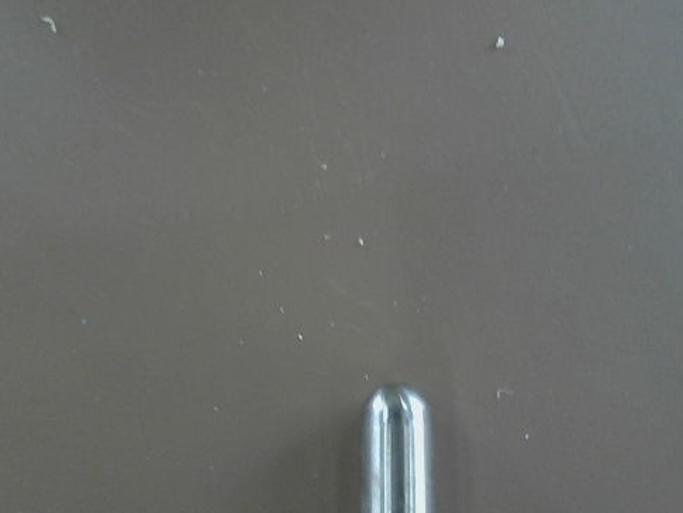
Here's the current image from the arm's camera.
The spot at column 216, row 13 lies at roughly 26.1 centimetres from the camera.
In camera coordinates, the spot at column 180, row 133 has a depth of 25.2 centimetres.
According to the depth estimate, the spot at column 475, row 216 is 24.6 centimetres from the camera.
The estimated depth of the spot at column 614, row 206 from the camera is 24.7 centimetres.
